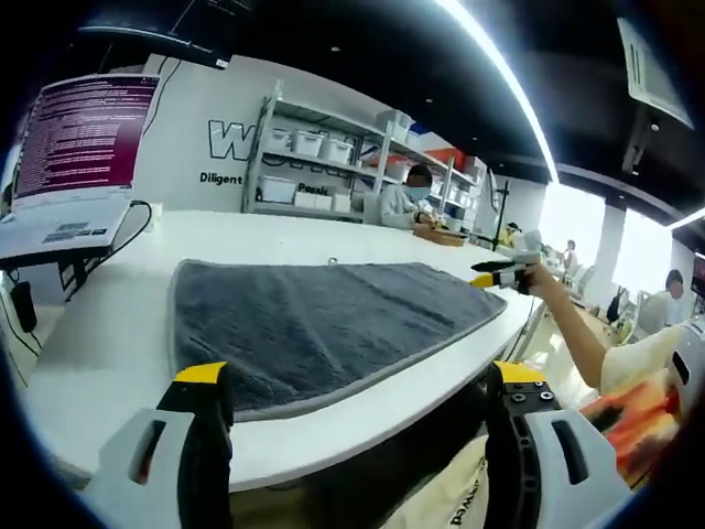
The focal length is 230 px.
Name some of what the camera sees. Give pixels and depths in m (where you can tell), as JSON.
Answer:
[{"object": "monitor", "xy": [83, 138]}, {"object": "white table", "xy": [110, 331]}, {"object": "dark grey towel", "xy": [320, 320], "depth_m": 0.304}]

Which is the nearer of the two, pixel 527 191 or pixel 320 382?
pixel 320 382

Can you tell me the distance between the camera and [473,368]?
10.29 inches

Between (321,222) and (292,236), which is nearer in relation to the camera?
(292,236)

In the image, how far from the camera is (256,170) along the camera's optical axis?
75.98 inches

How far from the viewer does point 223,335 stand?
0.218 metres

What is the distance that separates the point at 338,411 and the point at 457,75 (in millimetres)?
3338

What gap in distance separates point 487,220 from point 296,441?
18.373 feet

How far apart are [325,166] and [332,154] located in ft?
2.169

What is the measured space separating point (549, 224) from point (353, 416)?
603.8 centimetres

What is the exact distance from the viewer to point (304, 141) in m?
2.078

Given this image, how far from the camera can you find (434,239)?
1432mm

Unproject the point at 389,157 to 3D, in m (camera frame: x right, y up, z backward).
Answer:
(0.508, 1.687, -3.388)

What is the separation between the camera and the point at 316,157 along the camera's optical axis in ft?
7.255

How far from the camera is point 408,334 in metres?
0.314

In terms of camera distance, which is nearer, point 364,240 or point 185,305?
point 185,305

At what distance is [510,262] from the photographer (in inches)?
17.34

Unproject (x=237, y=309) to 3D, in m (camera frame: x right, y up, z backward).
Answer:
(-0.157, -0.059, -0.275)
